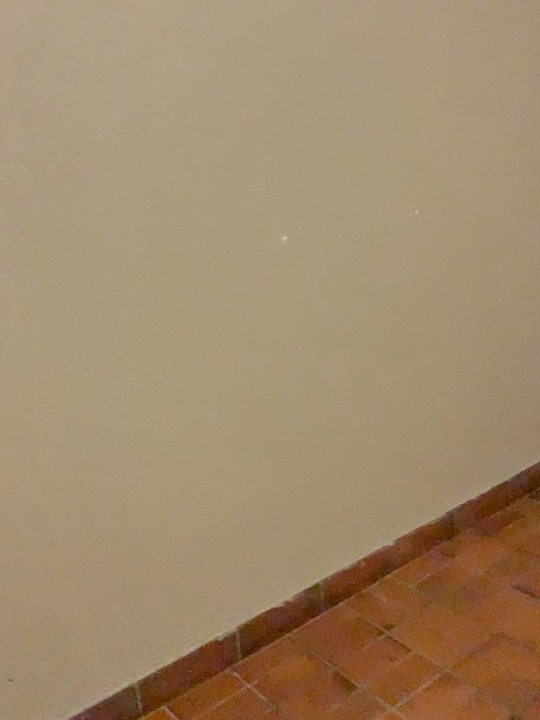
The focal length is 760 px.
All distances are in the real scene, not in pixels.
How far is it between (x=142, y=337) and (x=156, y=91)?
543mm

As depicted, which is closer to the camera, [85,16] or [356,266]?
[85,16]

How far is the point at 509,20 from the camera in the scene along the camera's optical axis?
231 cm

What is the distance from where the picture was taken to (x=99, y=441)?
1.70m

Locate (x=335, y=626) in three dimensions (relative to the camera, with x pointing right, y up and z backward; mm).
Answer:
(181, -745, -2167)

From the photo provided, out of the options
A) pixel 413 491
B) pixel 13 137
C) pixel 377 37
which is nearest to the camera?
pixel 13 137

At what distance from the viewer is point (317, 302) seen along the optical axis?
2033mm

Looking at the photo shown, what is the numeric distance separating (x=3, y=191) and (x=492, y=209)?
1567 mm

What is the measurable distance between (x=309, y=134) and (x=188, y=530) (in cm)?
104

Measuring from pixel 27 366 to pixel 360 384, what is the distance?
991 millimetres

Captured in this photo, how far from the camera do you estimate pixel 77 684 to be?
5.86 feet

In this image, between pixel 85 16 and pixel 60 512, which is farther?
pixel 60 512

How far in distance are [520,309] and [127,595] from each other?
5.26 feet

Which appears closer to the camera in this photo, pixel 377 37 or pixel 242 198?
pixel 242 198

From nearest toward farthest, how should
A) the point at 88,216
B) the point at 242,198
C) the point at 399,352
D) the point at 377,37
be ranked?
the point at 88,216 < the point at 242,198 < the point at 377,37 < the point at 399,352

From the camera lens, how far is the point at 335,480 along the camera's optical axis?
220cm

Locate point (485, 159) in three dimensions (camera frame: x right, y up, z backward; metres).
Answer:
(0.67, 0.63, -2.35)

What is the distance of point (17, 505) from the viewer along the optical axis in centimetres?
160

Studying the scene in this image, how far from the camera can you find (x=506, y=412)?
2.68 meters

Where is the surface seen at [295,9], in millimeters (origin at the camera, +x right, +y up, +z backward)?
(63, 854, -1810)

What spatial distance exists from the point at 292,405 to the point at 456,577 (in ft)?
2.61

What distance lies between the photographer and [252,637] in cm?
209

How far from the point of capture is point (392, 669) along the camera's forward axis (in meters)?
1.99
